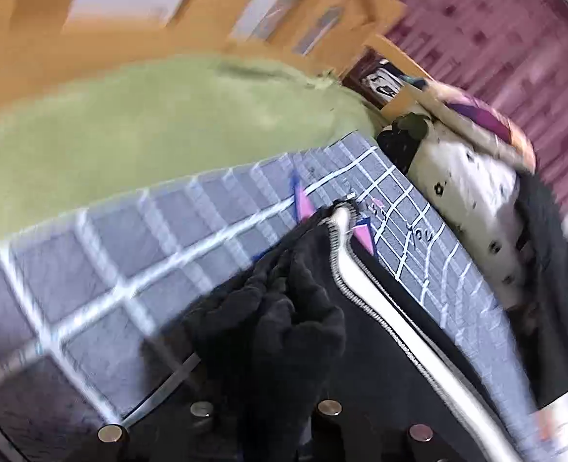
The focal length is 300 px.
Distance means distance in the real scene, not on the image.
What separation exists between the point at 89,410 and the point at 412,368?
0.20 meters

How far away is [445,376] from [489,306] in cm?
32.8

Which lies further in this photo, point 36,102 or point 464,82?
point 464,82

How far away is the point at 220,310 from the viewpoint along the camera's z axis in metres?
0.11

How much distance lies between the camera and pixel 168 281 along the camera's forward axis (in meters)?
0.12

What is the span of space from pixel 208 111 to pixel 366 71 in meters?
1.77

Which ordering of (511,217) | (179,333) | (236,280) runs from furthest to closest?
(511,217), (236,280), (179,333)

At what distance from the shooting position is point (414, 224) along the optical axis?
42.2 centimetres

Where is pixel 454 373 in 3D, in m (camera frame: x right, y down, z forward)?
(0.157, 0.121, 0.215)

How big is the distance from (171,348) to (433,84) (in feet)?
2.68

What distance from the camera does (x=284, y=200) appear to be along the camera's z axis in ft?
0.77

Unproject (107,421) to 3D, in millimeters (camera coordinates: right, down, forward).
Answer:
(-56, 59, 68)

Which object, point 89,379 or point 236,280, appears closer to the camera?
point 89,379

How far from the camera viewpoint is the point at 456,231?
56.5cm

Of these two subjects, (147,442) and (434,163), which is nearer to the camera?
(147,442)

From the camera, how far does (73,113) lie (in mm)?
142

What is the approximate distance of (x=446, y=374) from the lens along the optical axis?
0.687 feet

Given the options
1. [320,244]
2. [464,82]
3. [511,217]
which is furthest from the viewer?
[464,82]

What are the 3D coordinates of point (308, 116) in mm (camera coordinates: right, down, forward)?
(38, -171, 421)

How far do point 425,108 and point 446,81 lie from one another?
5.301 feet

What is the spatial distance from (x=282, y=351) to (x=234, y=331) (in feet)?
0.07

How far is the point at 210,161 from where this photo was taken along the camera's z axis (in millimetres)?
202

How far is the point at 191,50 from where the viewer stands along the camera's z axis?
0.984ft
